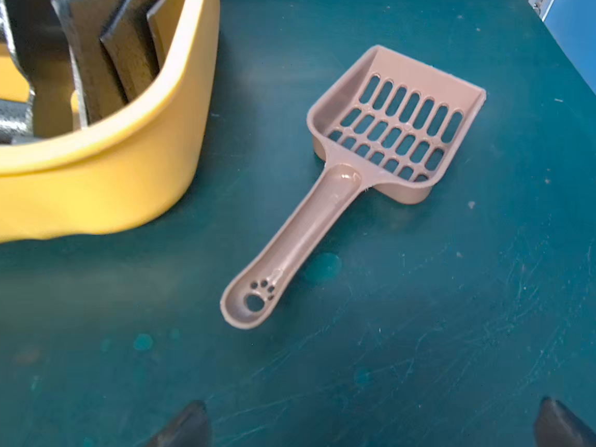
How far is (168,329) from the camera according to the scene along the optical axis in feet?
0.575

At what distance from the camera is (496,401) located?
145 millimetres

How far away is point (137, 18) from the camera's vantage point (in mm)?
199

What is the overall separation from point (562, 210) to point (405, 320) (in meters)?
0.133

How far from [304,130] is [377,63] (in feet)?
0.232

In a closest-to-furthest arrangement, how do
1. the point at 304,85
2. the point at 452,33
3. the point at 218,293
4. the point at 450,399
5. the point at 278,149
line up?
the point at 450,399, the point at 218,293, the point at 278,149, the point at 304,85, the point at 452,33

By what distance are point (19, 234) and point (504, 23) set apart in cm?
40.1

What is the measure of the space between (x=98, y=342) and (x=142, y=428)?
0.043m

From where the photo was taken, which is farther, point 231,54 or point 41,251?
point 231,54

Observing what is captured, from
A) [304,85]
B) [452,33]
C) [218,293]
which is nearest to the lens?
[218,293]

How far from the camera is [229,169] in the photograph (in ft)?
0.734

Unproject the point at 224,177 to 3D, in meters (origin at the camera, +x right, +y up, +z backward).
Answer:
(-0.041, 0.025, -0.220)

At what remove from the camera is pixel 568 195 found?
0.207 meters

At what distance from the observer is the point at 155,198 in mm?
182

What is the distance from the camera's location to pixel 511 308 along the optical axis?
0.169 m

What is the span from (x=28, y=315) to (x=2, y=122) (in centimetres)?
8.7

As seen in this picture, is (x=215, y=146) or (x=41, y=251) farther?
(x=215, y=146)

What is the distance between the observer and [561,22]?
1.089 feet

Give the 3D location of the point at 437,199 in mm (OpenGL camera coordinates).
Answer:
(88, 14, -207)

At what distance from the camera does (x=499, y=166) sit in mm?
221

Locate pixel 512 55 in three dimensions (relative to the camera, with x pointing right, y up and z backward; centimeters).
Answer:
(19.6, 14.3, -29.1)

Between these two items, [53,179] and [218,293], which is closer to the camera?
[53,179]

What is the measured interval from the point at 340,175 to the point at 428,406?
11.6 centimetres
